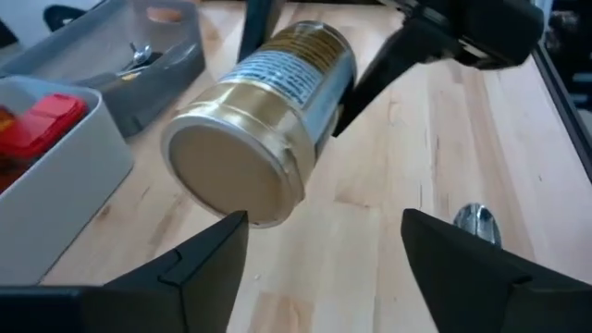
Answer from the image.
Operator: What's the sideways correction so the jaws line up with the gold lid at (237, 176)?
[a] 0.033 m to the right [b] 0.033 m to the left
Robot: [b]
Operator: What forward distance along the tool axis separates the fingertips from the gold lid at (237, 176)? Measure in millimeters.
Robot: 10 mm
